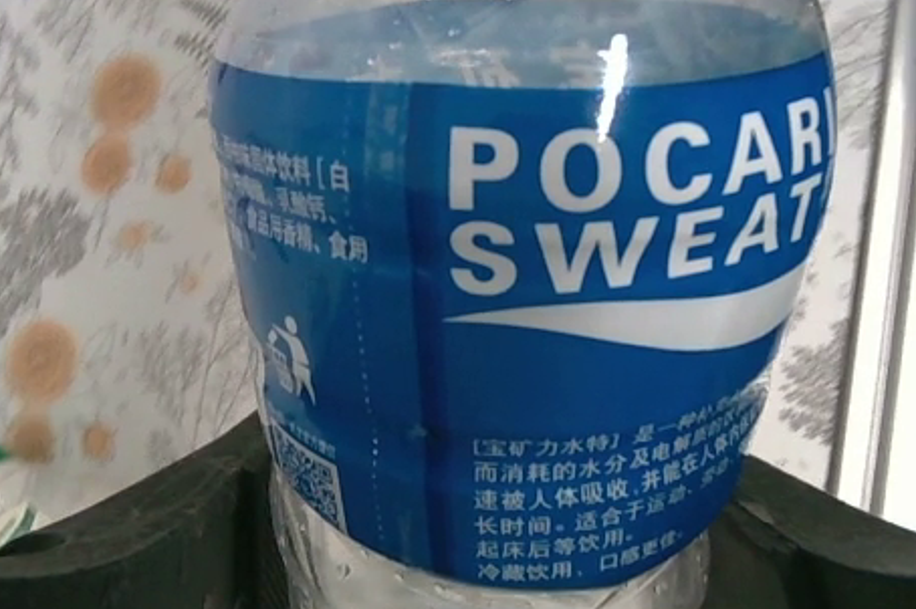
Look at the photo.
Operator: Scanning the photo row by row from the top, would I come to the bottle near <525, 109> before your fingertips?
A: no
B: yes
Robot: B
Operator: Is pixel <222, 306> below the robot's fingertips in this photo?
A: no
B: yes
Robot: A
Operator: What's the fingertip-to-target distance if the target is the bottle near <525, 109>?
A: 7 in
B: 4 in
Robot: B
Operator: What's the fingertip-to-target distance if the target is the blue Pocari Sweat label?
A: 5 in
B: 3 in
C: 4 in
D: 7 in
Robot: C
